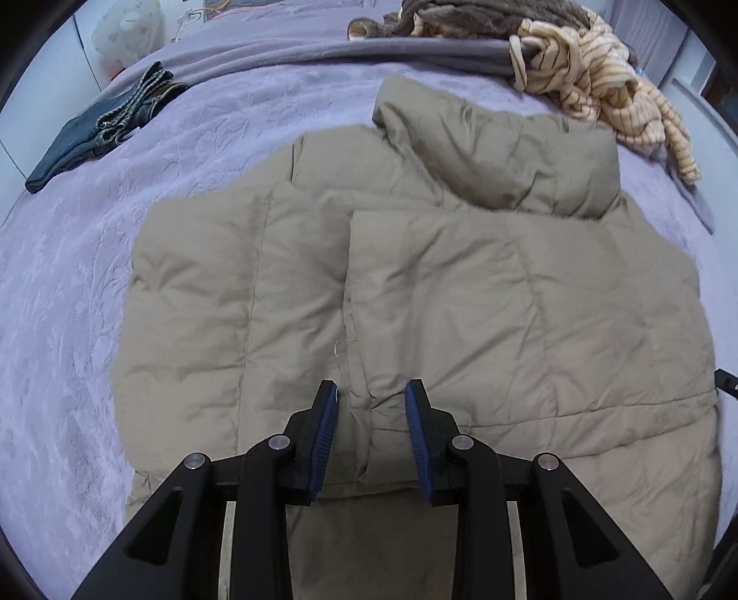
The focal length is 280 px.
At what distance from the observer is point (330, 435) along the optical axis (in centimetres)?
9.4

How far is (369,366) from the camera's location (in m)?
0.125

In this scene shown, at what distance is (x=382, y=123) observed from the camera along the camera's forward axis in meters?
0.184

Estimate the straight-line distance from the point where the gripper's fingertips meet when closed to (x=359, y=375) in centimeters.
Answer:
1.2

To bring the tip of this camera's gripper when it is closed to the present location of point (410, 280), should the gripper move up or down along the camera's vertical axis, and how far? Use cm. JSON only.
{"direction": "up", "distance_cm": 5.2}

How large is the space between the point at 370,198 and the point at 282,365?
10.1 centimetres

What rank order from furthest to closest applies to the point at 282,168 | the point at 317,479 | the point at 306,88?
1. the point at 306,88
2. the point at 282,168
3. the point at 317,479

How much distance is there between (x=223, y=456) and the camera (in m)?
0.107

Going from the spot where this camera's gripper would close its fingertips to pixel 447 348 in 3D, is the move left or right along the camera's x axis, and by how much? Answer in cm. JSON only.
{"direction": "right", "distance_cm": 3.5}

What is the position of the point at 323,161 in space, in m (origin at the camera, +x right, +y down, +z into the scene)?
(-0.031, -0.099, 0.162)

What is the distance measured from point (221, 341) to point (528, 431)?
0.499ft

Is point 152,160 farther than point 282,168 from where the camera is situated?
Yes

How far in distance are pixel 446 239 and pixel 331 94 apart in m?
0.259

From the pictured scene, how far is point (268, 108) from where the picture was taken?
24.2 cm

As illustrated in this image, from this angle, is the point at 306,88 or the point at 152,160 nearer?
the point at 152,160

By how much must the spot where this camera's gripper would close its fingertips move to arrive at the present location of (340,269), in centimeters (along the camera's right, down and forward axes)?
(-1.5, -5.7, 0.6)

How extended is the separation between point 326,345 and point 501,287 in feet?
0.292

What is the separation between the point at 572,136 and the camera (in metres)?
0.172

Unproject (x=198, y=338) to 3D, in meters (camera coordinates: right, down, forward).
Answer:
(-0.086, 0.011, 0.122)

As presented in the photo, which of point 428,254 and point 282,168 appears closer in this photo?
point 428,254

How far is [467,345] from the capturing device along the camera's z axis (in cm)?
12.7

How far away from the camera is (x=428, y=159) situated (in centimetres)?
17.2

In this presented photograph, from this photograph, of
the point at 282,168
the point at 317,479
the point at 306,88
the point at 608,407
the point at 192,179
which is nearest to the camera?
the point at 317,479

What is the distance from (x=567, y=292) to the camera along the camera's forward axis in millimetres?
129

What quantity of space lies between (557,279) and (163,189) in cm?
31.5

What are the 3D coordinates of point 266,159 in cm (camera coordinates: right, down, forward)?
(-7.4, -11.1, 17.0)

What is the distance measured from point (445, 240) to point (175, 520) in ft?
0.503
